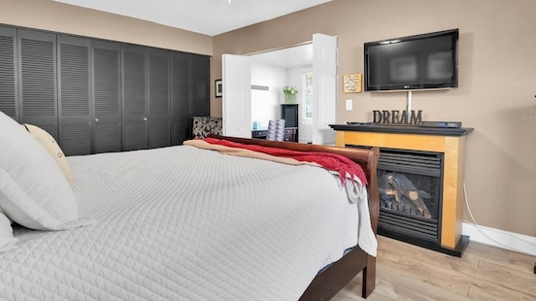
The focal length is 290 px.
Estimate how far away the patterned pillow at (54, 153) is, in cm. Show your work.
Endpoints: (24, 123), (72, 182)
Actual span ≈ 38.8 cm
Span in the image = √((72 - 24)² + (182 - 123)²) = 76 px
Depth = focal length · actual span / span in the image = 290 · 38.8 / 76 = 148.1 cm
